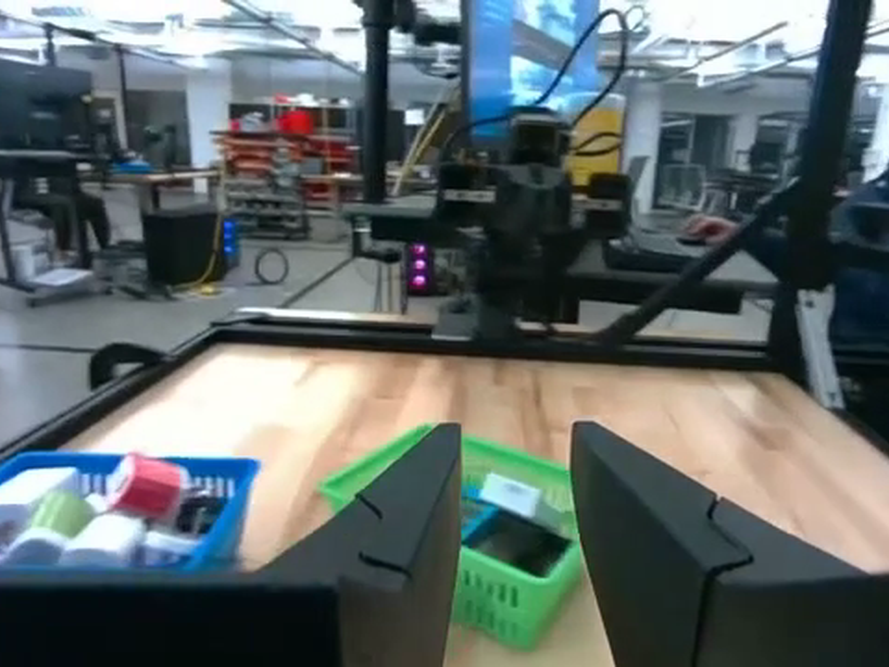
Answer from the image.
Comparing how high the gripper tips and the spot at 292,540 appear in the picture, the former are higher.
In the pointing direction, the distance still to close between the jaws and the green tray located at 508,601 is 0.133 m.
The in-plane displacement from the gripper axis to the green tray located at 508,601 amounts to 0.010 m to the right and 0.163 m down.
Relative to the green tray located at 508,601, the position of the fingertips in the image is higher.
